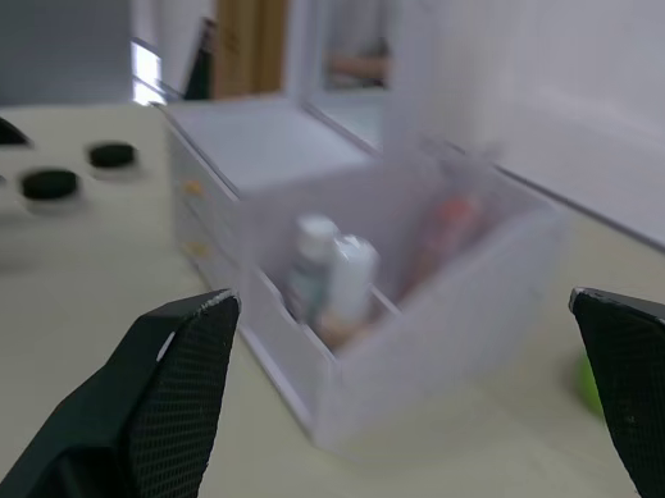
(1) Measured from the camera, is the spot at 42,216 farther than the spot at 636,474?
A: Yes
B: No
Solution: A
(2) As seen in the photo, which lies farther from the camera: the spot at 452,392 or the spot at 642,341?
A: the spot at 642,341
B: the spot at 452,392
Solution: B
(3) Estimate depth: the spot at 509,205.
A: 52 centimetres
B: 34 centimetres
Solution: B
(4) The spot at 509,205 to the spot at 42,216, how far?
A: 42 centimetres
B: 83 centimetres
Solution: A
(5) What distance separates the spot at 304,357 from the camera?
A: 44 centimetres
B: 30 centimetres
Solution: B
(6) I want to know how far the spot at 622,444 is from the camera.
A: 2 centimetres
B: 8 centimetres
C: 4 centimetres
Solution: B
